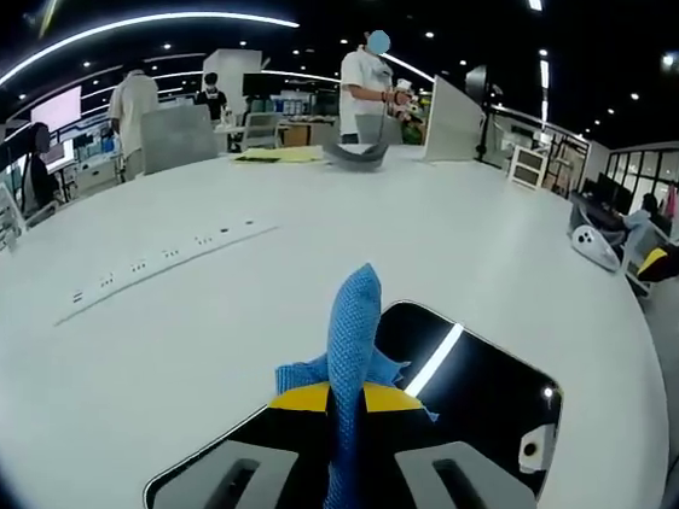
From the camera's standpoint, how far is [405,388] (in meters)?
0.129

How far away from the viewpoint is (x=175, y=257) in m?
0.233

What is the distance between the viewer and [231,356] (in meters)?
0.144

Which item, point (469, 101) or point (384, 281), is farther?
point (469, 101)

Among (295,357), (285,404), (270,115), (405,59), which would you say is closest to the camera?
(285,404)

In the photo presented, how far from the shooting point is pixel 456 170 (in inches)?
33.46

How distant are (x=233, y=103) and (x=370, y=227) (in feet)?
17.314

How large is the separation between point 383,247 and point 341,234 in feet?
0.176

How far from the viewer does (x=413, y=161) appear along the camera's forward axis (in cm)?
88.6

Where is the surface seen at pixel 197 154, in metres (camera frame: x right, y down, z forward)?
(-0.792, -0.573, 1.200)

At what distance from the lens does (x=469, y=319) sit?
0.623ft

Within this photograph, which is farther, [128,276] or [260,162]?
[260,162]

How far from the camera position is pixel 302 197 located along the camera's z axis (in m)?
0.407

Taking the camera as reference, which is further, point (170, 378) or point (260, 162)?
point (260, 162)

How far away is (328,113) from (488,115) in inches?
179.94

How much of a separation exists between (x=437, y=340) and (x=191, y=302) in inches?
7.58

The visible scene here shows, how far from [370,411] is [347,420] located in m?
0.017

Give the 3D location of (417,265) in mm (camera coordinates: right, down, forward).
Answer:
(80, 11, 254)

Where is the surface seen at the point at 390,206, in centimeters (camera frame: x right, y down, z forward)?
(8.2, -7.7, 40.0)

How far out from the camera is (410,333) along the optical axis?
0.168m

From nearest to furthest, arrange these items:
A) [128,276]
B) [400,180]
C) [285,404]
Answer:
[285,404] < [128,276] < [400,180]

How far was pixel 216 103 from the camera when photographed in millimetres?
3126

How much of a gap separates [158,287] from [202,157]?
1.335 meters
